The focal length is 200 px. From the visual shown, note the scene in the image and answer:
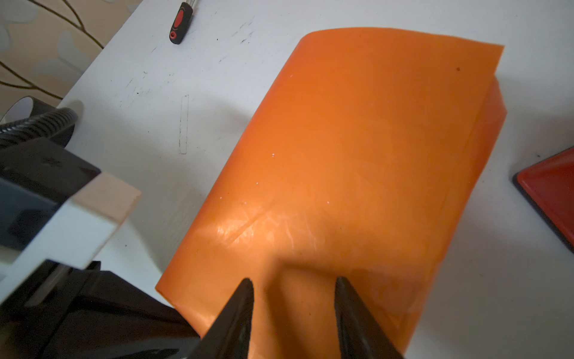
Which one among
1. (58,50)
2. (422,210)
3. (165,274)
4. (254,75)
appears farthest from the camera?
(58,50)

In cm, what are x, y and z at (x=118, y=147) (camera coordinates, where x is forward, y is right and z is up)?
(29.9, -26.2, 3.8)

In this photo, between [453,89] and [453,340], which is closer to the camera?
[453,89]

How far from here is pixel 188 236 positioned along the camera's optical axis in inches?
5.03

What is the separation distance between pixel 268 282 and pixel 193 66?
32.2 centimetres

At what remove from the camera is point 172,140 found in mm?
272

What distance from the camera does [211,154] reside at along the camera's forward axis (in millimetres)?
245

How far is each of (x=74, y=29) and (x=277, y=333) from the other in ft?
2.133

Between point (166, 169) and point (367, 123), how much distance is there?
0.833 ft

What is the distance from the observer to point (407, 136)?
104 millimetres

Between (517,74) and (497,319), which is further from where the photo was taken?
(517,74)

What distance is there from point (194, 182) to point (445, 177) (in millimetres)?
239

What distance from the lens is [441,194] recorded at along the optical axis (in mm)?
94

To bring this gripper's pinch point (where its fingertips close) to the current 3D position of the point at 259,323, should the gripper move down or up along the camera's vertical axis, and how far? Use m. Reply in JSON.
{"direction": "down", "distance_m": 0.018}

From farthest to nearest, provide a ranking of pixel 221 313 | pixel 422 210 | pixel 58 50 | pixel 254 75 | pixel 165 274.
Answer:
pixel 58 50 → pixel 254 75 → pixel 165 274 → pixel 422 210 → pixel 221 313

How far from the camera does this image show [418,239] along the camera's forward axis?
0.299ft

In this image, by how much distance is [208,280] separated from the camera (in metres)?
0.113

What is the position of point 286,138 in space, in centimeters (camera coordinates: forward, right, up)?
(12.4, -0.4, 2.1)

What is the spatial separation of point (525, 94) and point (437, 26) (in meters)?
0.103

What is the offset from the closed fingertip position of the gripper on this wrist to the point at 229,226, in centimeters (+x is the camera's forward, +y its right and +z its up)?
(2.2, -3.6, 2.2)

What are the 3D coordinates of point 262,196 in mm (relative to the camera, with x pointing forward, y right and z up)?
(116, -18, -11)

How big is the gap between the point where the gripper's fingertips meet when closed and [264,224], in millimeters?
33

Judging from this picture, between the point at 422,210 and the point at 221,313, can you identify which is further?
the point at 422,210

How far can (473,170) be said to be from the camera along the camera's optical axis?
0.097 meters

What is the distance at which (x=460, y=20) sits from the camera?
0.205m

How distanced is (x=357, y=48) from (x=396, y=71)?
0.097 feet

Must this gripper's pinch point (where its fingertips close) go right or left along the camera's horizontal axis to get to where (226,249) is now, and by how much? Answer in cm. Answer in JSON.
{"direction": "left", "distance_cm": 3.7}
